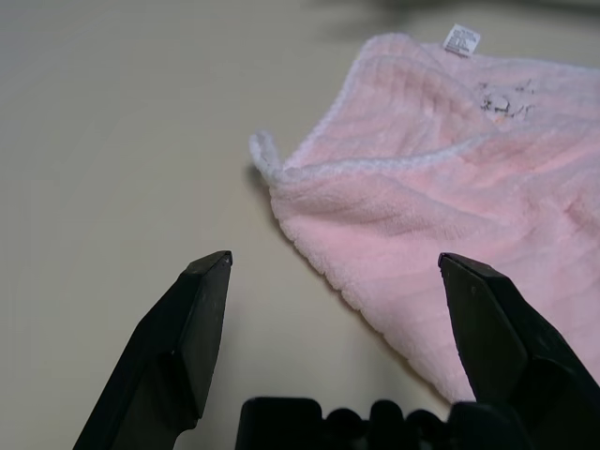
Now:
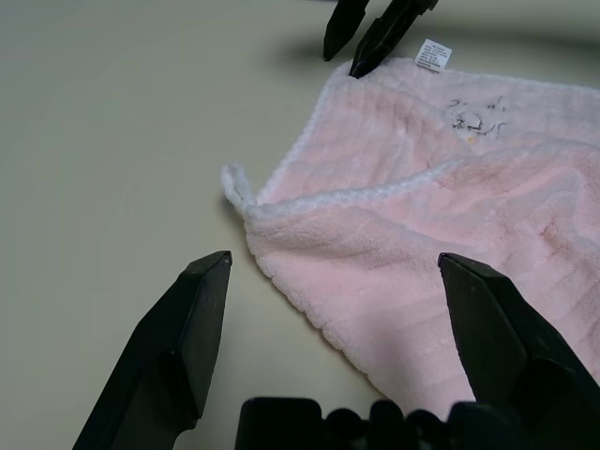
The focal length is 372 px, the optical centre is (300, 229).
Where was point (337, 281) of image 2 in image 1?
[358, 245]
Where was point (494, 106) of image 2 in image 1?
[523, 88]
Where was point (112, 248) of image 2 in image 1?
[143, 209]
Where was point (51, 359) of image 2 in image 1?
[84, 304]
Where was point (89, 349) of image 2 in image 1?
[119, 296]
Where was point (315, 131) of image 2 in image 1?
[341, 108]
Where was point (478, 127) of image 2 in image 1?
[506, 108]
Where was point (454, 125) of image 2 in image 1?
[481, 106]
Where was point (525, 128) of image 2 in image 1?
[555, 111]
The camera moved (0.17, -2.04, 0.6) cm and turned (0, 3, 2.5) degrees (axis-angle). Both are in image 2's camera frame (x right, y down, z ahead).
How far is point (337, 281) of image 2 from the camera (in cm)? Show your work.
Same point in image 1: (358, 245)
Lens distortion: small
Corrected for the turn = (358, 245) rotated by (0, -3, -2.5) degrees = (339, 243)
Disparity in y = 243 - 281 = -38 px
Pixels from centre = 243 - 229 = 14 px
Depth = (focal length * move down - pixels from centre * move ahead) / disparity = (372 * (-2.04) - 14 * 0.6) / (-38) = (-758.88 - 8.4) / (-38) = -767.28 / (-38) = 20.2 cm
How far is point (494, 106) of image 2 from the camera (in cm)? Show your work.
Same point in image 1: (523, 88)
Lens distortion: small
Corrected for the turn = (523, 88) rotated by (0, -3, -2.5) degrees = (491, 83)
Disparity in y = 83 - 106 = -23 px
Pixels from centre = 83 - 229 = -146 px
Depth = (focal length * move down - pixels from centre * move ahead) / disparity = (372 * (-2.04) - (-146) * 0.6) / (-23) = (-758.88 - (-87.6)) / (-23) = -671.28 / (-23) = 29.2 cm
